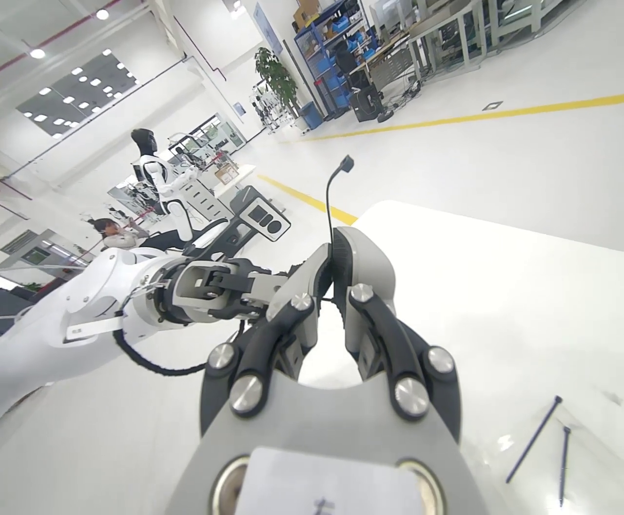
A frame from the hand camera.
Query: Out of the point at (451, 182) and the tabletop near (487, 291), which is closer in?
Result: The tabletop near (487, 291).
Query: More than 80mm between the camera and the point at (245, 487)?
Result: No.
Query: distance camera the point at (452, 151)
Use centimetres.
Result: 184.3cm.
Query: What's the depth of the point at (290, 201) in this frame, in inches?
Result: 120.0in.
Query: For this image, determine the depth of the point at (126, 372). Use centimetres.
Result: 221.6cm.
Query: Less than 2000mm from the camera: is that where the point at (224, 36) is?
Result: No.
